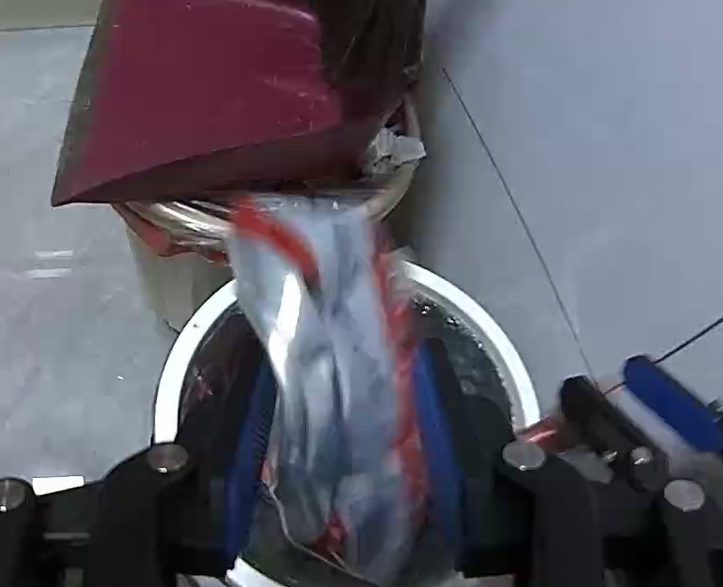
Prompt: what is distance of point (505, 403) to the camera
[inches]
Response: 14.7

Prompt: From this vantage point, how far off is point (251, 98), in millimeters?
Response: 364

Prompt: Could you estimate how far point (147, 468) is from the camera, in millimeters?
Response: 77

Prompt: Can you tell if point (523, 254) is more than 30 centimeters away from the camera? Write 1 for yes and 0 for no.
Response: 1

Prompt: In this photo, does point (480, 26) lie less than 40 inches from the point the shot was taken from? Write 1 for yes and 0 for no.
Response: 1

